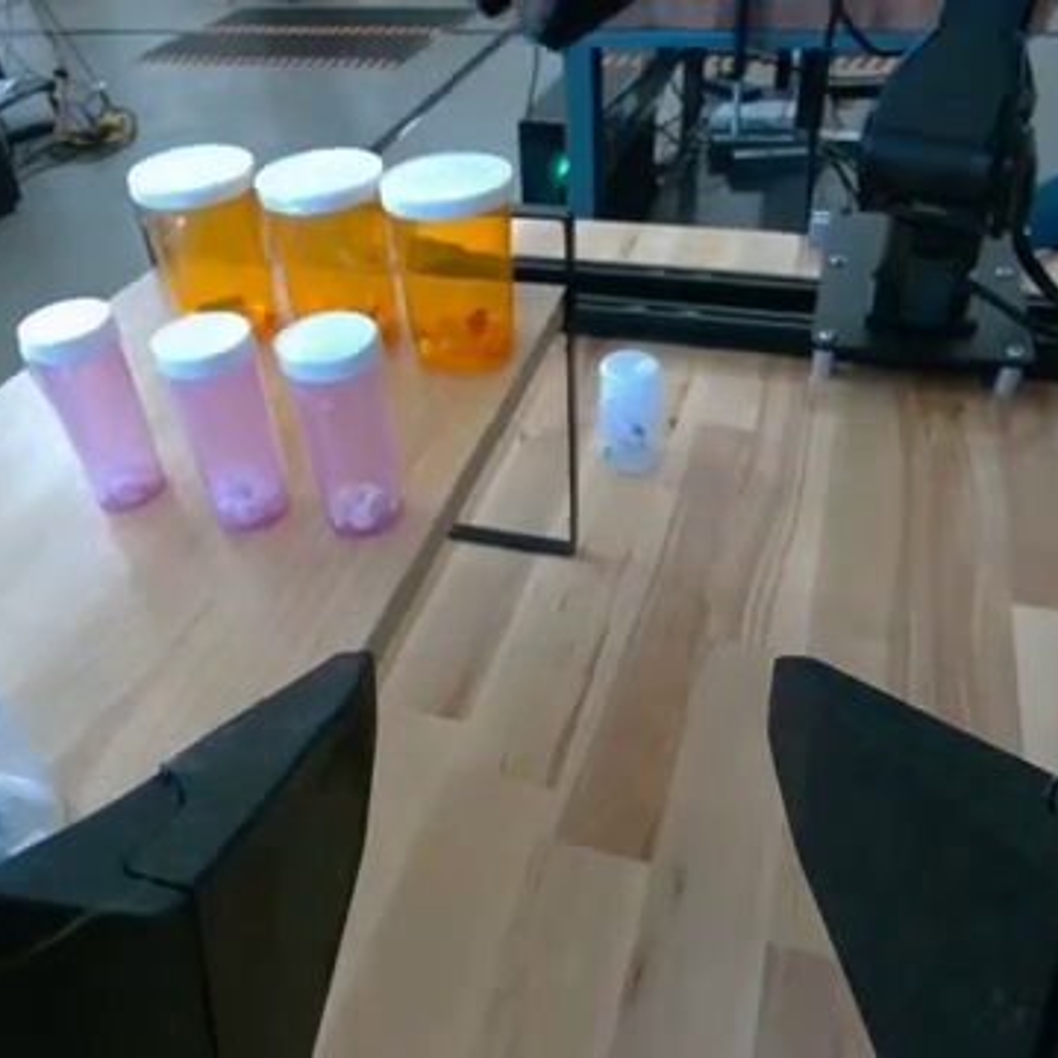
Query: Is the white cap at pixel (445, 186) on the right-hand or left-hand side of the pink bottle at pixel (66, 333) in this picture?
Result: Right
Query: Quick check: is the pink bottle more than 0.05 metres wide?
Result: No
